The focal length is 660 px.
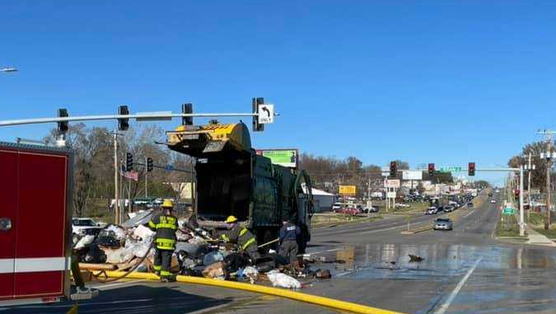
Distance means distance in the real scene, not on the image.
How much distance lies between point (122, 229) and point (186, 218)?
2232 millimetres

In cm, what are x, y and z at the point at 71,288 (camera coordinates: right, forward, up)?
(-261, 833, -165)

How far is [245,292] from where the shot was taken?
1330cm

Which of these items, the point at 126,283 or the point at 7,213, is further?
the point at 126,283

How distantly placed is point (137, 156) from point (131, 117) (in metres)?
43.6

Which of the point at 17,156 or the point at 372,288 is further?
the point at 372,288

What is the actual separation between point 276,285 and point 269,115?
42.7 feet

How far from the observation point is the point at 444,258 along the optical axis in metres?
26.7

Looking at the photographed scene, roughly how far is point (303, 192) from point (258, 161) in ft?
20.7

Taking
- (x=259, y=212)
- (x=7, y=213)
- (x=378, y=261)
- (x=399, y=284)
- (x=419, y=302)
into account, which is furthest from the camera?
(x=378, y=261)

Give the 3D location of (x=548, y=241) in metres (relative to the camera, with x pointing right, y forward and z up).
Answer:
(18.06, 44.54, -5.67)

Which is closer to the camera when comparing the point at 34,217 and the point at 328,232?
the point at 34,217

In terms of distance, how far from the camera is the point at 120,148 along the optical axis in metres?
67.6

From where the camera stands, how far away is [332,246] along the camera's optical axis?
3400 centimetres

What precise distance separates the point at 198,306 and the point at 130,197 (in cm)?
5739

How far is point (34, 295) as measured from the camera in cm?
781

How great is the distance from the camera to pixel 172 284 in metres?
14.1

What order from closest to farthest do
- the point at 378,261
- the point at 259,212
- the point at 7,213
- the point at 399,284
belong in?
the point at 7,213 → the point at 399,284 → the point at 259,212 → the point at 378,261

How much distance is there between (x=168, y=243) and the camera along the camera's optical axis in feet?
45.5

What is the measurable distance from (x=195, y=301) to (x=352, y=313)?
2.87 meters

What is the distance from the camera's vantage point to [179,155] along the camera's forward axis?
2965 inches

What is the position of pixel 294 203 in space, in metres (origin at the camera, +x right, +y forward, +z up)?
(0.61, 24.45, -1.70)

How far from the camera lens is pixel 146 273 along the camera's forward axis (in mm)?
15544
